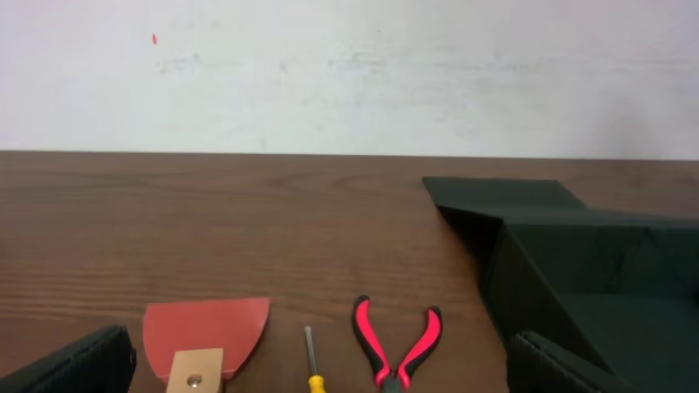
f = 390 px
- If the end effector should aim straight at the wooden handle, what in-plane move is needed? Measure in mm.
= 86 left, 143 down
